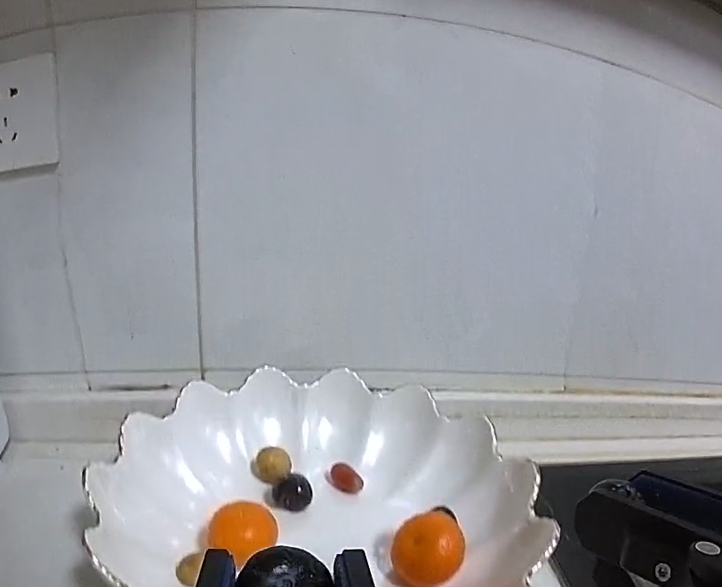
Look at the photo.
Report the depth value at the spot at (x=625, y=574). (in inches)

I'd say 12.9 inches.

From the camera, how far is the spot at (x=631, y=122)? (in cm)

Looks like 43.5 centimetres.

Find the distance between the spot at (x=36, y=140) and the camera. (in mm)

It's about 360 millimetres away.

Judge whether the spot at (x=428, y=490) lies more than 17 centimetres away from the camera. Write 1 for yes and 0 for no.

1

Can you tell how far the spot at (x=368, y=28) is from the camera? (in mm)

The camera is 383 millimetres from the spot at (x=368, y=28).

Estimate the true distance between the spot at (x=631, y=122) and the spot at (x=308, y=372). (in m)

0.372 metres or so.

